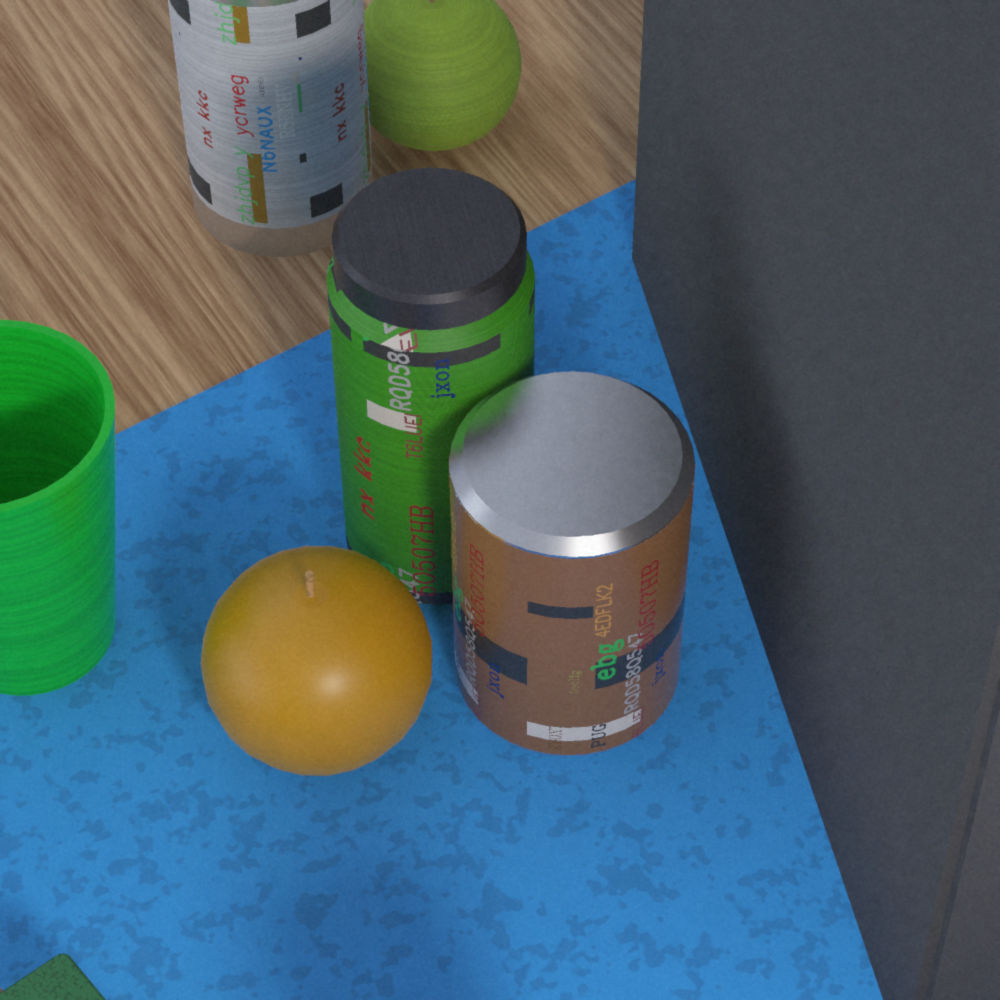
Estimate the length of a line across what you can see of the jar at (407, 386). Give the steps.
Actual size ≈ 5.5 cm
Opposite edges: (335, 386), (502, 386)
Size in pixels = 502 - 335 = 167 px
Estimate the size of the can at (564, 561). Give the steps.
Actual size ≈ 12.6 cm
Opposite edges: (549, 754), (579, 371)
Size in pixels = sqrt((579 - 549)^2 + (754 - 371)^2) = 384 px
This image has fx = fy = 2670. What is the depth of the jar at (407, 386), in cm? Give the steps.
Depth = focal length * actual size / size in pixels = 2670 * 5.5 / 167 = 87.9 cm
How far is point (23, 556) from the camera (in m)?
0.813
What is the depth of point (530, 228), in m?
1.023
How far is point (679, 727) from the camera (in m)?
0.870
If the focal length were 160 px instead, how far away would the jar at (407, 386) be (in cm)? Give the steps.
Depth = focal length * actual size / size in pixels = 160 * 5.5 / 167 = 5.3 cm
